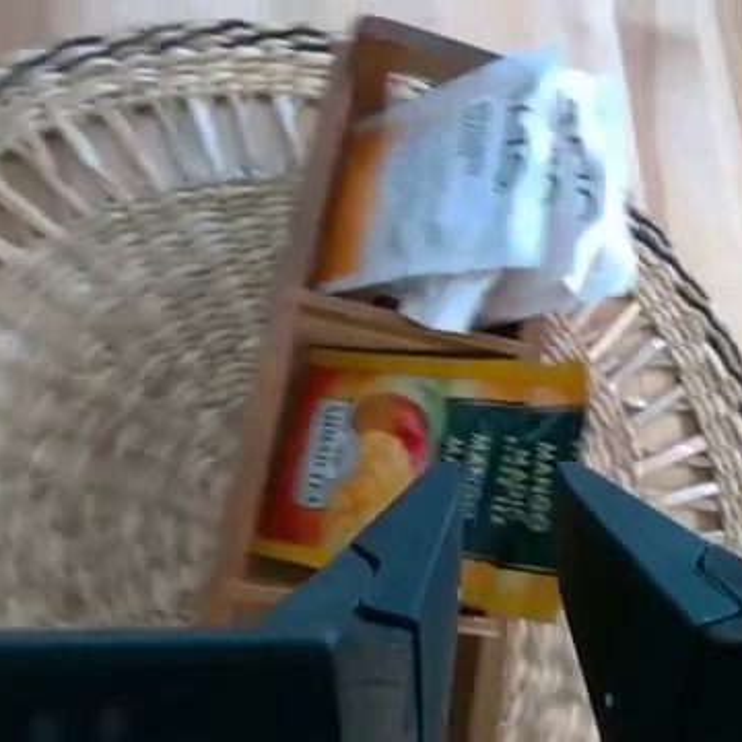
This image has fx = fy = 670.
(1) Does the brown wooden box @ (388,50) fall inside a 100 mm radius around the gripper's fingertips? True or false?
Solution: False.
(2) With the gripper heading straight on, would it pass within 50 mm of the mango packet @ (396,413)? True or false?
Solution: True.
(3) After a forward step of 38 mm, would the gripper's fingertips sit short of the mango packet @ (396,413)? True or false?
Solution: True.
